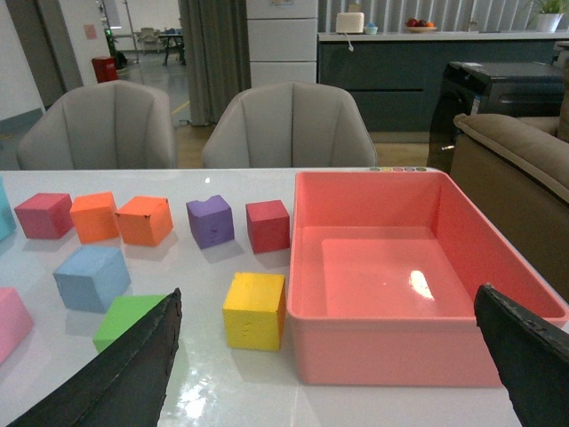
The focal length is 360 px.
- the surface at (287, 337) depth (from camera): 0.419 meters
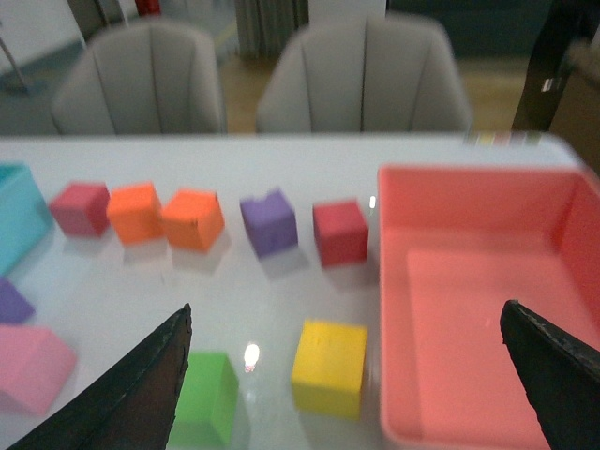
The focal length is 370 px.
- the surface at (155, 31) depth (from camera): 0.946 meters
